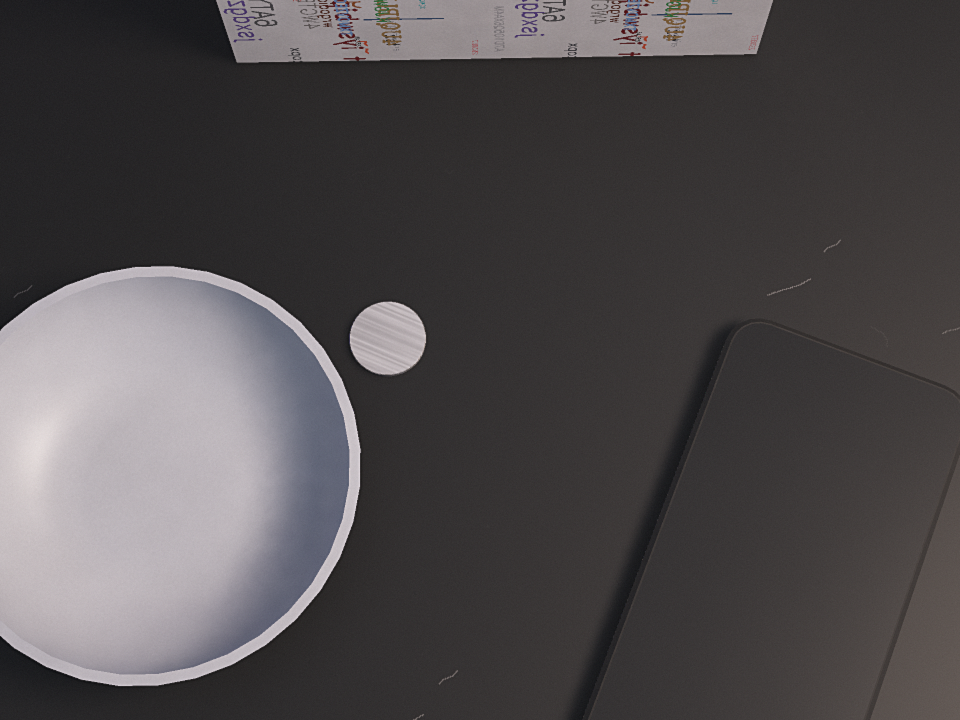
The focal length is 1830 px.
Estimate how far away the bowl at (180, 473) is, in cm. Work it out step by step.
Physical size ≈ 11.5 cm
Edge pixels: (180, 268), (180, 680)
Size in pixels = 680 − 268 = 412 px
Distance from the camera = focal length × physical size / size in pixels = 1830 × 11.5 / 412 = 51.1 cm
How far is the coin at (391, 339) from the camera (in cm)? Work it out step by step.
Physical size ≈ 2.2 cm
Edge pixels: (349, 339), (425, 339)
Size in pixels = 425 − 349 = 76 px
Distance from the camera = focal length × physical size / size in pixels = 1830 × 2.2 / 76 = 53.0 cm
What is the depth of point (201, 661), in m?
0.494
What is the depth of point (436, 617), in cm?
52.1
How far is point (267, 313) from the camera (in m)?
0.516
